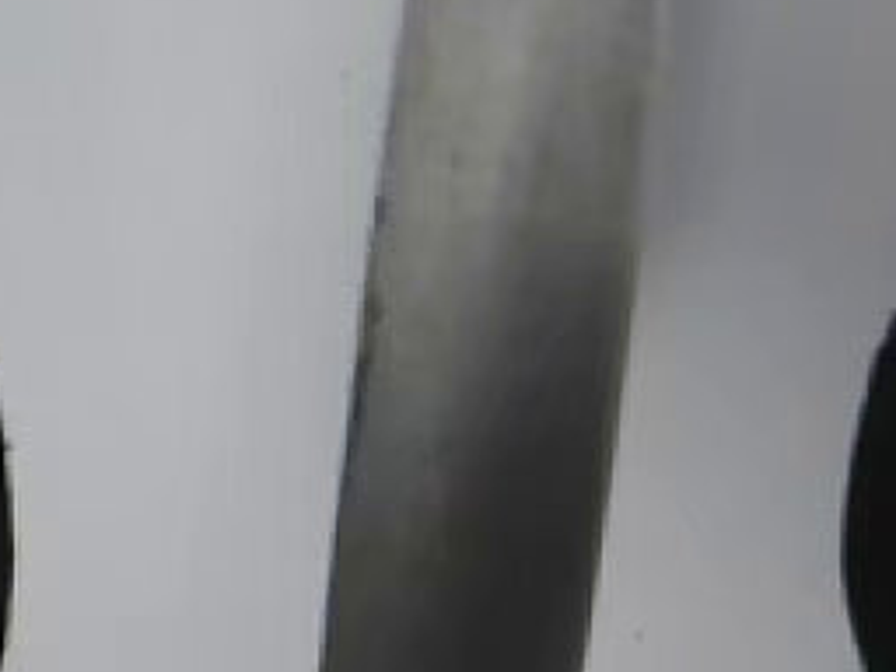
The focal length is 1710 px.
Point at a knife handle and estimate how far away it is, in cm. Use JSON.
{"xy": [505, 134], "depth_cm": 11.0}
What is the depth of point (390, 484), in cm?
11.6
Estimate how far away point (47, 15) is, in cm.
25.2
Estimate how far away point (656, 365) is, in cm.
27.6
